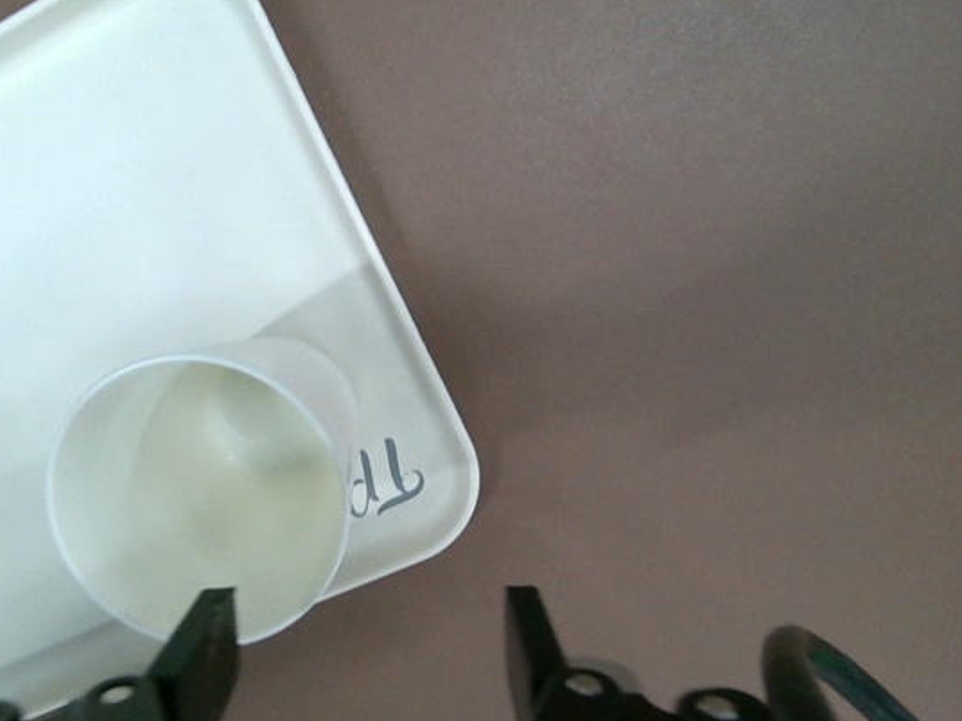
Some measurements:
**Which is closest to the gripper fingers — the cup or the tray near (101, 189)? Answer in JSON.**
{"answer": "cup"}

